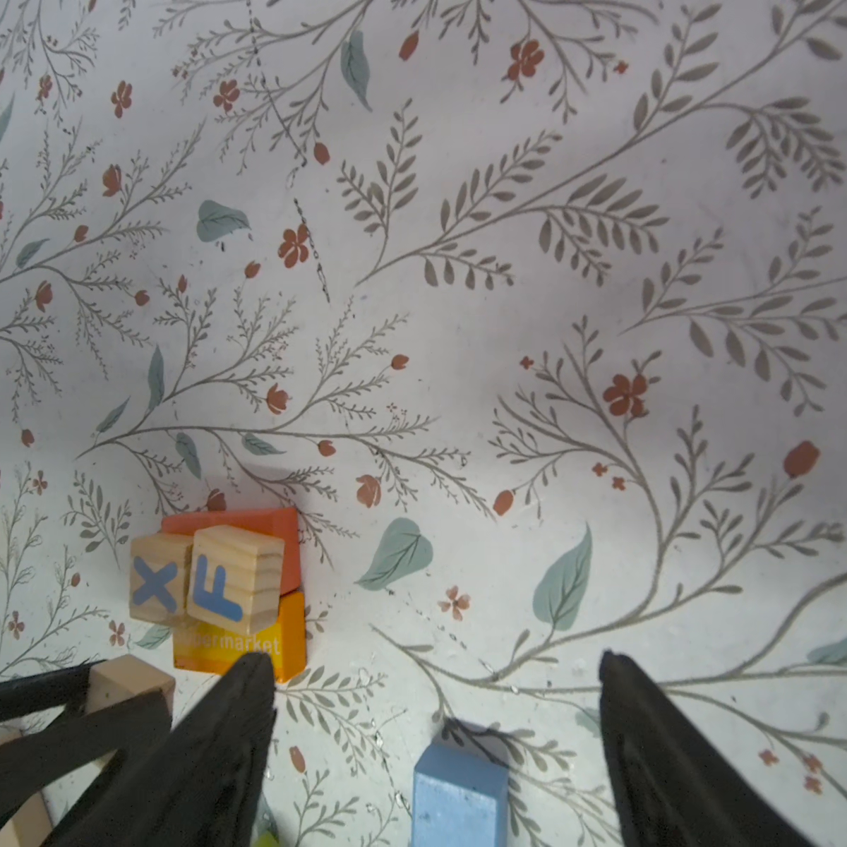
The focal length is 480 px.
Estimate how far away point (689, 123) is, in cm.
14.4
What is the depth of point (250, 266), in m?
0.208
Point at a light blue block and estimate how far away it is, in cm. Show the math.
Pixel: (457, 783)
Opposite edges: (413, 794), (507, 796)
Span in the image = √((507 − 413)² + (796 − 794)²) = 94 px
True span ≈ 3.1 cm
Depth = focal length × true span ÷ span in the image = 480 × 3.1 ÷ 94 = 15.8 cm
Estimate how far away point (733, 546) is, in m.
0.135
